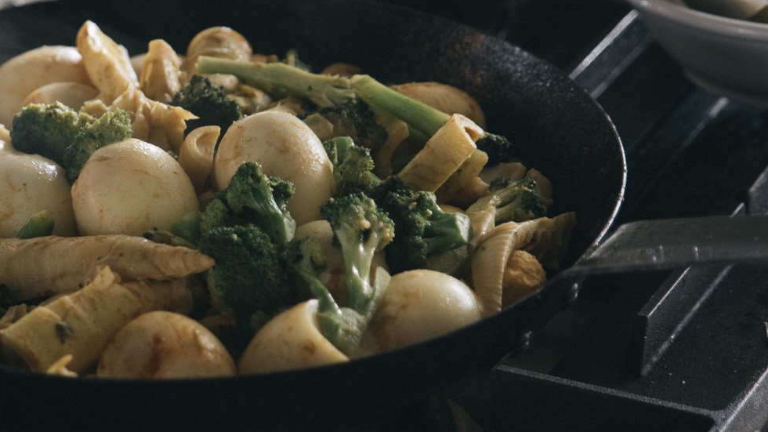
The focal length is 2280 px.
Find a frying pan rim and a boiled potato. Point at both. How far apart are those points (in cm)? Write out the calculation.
Frying pan rim: at (186, 385), depth ≈ 72.3 cm
Boiled potato: at (164, 350), depth ≈ 76.9 cm
Offset in the image plane ≈ 1.3 cm
Depth offset = 76.9 − 72.3 = 4.6 cm
Total distance = √(offset in the image plane² + depth offset²) = √(1.3² + 4.6²) = 4.8 cm
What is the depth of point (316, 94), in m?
0.909
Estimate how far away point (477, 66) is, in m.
0.934
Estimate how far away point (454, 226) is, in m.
0.828
